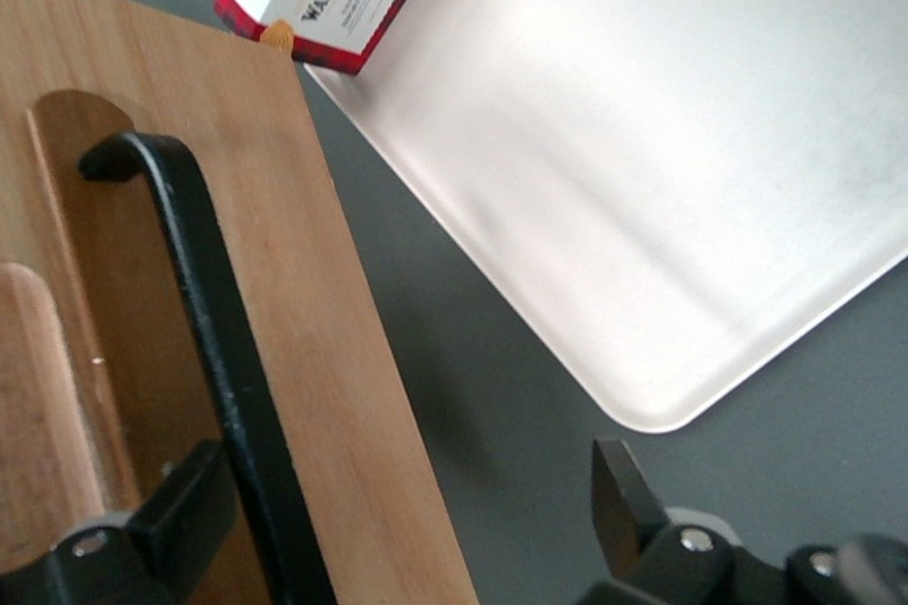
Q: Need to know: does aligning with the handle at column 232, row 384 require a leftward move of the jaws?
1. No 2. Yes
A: 2
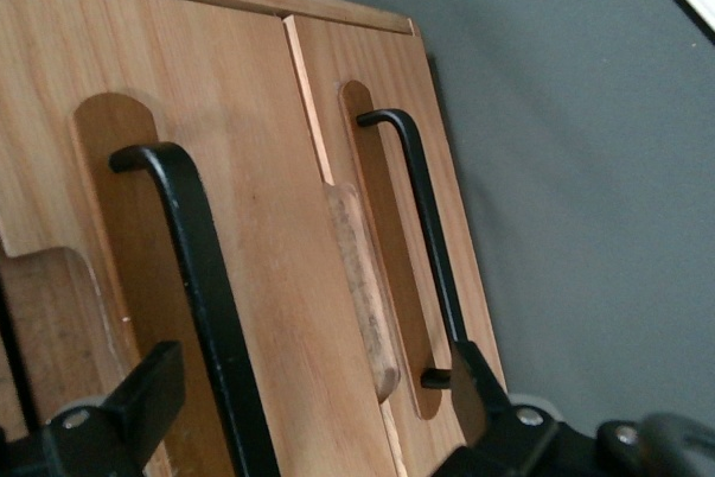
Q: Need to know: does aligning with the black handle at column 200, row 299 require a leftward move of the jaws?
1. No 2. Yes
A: 2
